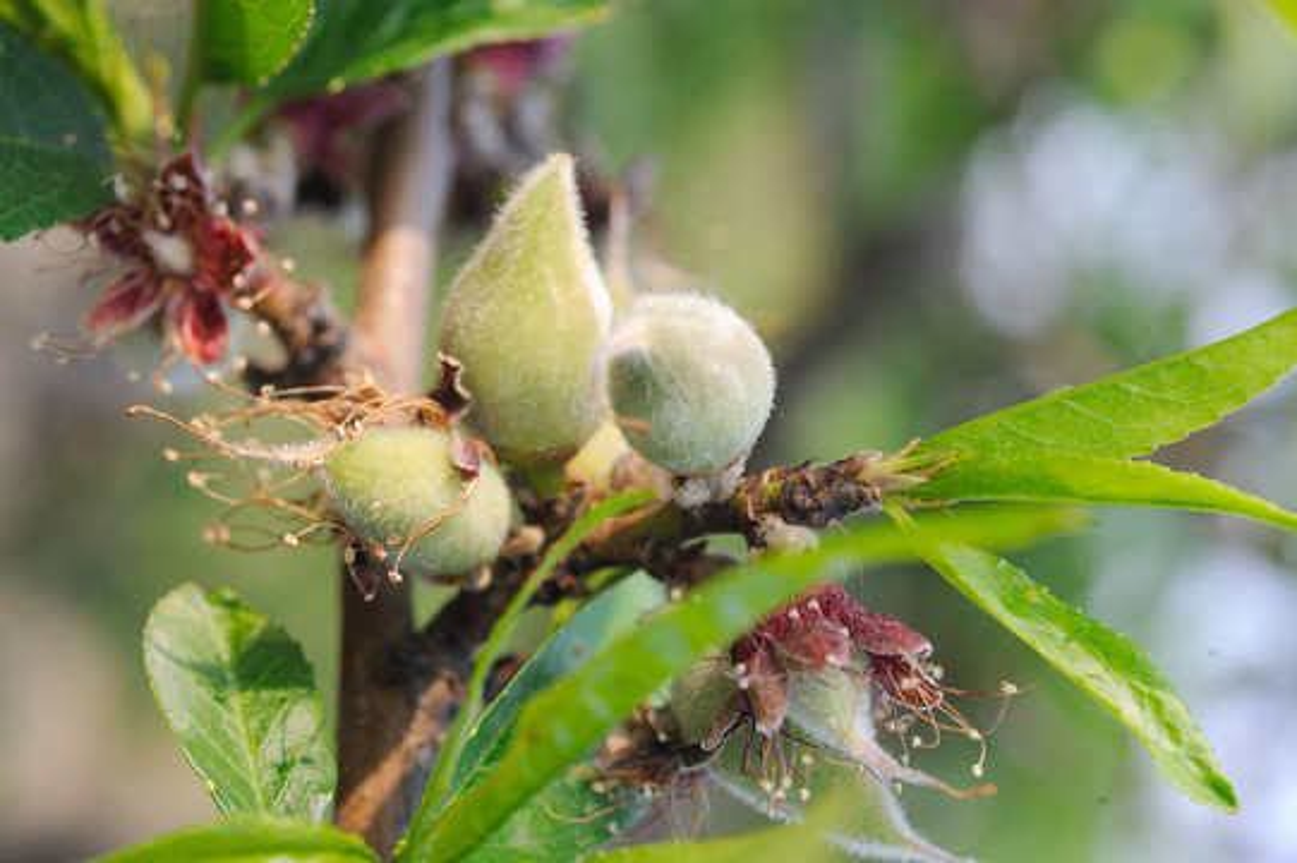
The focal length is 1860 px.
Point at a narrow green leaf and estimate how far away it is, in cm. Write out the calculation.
Position in the image: (1089, 662)
Opposite edges: (890, 509), (1235, 799)
Size in pixels = √((1235 − 890)² + (799 − 509)²) = 451 px
Physical size ≈ 2.5 cm
Depth = focal length × physical size / size in pixels = 1860 × 2.5 / 451 = 10.3 cm
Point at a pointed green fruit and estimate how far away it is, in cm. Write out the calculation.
Position in the image: (531, 322)
Opposite edges: (523, 459), (543, 164)
Size in pixels = √((543 − 523)² + (459 − 164)²) = 296 px
Physical size ≈ 1.9 cm
Depth = focal length × physical size / size in pixels = 1860 × 1.9 / 296 = 11.9 cm
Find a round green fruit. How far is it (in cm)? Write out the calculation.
Position in the image: (418, 499)
Opposite edges: (334, 456), (502, 542)
Size in pixels = √((502 − 334)² + (542 − 456)²) = 189 px
Physical size ≈ 1.2 cm
Depth = focal length × physical size / size in pixels = 1860 × 1.2 / 189 = 11.8 cm
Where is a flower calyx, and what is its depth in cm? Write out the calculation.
Position in the image: (171, 264)
Opposite edges: (169, 360), (173, 159)
Size in pixels = √((173 − 169)² + (360 − 159)²) = 201 px
Physical size ≈ 1.5 cm
Depth = focal length × physical size / size in pixels = 1860 × 1.5 / 201 = 13.9 cm
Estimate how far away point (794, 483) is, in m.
0.113
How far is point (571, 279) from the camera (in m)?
0.119
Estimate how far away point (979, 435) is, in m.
0.109
